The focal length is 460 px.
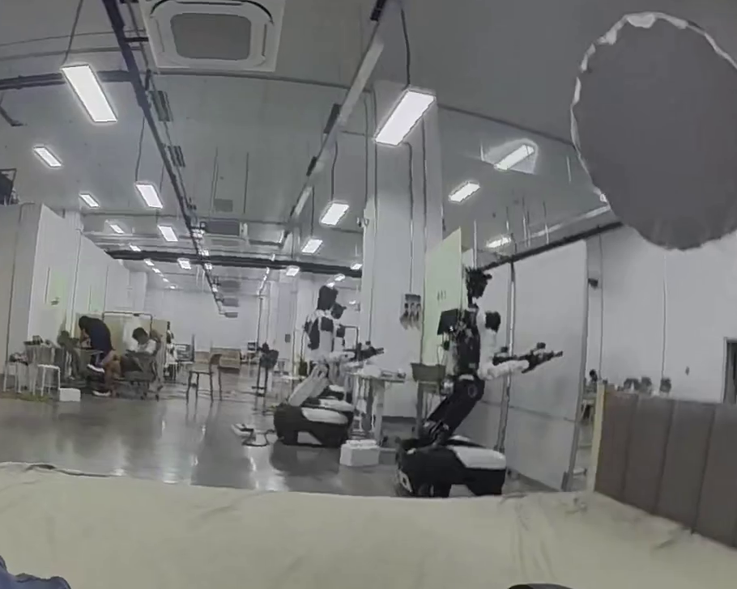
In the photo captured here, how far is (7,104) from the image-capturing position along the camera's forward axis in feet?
20.137

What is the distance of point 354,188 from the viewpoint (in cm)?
839.3

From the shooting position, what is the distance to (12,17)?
4.263m

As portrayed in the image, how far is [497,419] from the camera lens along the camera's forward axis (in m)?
4.018

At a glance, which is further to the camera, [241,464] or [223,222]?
[223,222]

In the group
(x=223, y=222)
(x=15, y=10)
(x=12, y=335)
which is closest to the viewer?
(x=15, y=10)

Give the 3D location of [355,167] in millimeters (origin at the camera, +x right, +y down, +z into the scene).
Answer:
(-165, -2270, 8185)

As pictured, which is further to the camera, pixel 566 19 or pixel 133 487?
pixel 566 19

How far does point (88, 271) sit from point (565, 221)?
9.716 m

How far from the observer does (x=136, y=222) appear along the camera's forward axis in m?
8.068

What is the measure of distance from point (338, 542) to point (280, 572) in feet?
0.686

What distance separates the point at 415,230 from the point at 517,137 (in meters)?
3.437

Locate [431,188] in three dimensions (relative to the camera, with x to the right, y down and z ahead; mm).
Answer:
(1032, -1659, 7254)

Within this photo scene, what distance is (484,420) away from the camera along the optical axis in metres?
4.228

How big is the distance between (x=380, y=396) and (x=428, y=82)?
207.11 inches

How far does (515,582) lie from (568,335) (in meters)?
2.764

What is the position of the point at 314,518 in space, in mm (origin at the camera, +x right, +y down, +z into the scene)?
(-108, 528, 1002)

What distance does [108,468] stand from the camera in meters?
2.641

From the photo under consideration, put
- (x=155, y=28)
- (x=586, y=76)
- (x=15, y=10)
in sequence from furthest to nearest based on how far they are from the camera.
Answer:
(x=15, y=10) → (x=155, y=28) → (x=586, y=76)

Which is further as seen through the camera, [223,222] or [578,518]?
[223,222]

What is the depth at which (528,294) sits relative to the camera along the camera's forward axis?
12.509 ft

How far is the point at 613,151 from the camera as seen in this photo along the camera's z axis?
167.5 centimetres

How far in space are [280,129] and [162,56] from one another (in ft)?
16.810
